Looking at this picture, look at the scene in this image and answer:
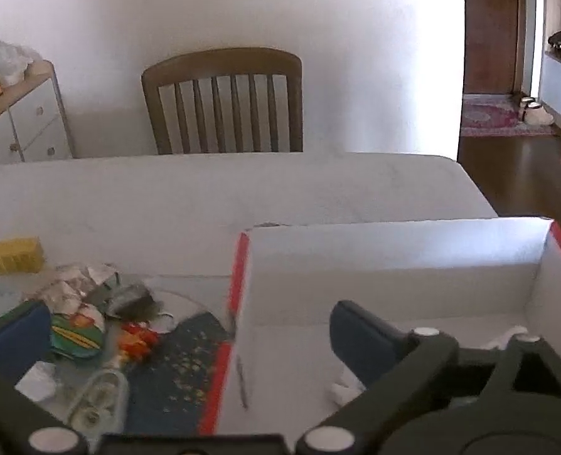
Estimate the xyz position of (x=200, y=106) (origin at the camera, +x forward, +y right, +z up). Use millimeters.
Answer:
(1313, -228, 352)

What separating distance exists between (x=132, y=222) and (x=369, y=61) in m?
0.983

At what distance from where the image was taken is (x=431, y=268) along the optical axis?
39.5 centimetres

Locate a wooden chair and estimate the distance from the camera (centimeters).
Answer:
[215, 101], 131.5 centimeters

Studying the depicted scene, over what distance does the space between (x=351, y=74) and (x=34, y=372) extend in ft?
3.999

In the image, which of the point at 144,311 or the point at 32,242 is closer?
the point at 144,311

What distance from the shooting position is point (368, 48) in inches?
50.75

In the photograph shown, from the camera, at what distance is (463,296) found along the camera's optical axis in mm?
410

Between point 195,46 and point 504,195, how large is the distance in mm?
1549

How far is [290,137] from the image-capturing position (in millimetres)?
1334

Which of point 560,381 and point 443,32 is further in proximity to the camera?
point 443,32

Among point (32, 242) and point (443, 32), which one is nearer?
point (32, 242)

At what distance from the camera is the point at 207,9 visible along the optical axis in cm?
122.1

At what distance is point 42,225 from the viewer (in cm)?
59.8

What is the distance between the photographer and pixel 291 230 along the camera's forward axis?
379 mm

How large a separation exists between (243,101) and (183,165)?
2.190 ft

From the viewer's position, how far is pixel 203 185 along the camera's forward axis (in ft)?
2.171

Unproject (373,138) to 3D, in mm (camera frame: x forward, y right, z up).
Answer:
(1451, 302, 276)
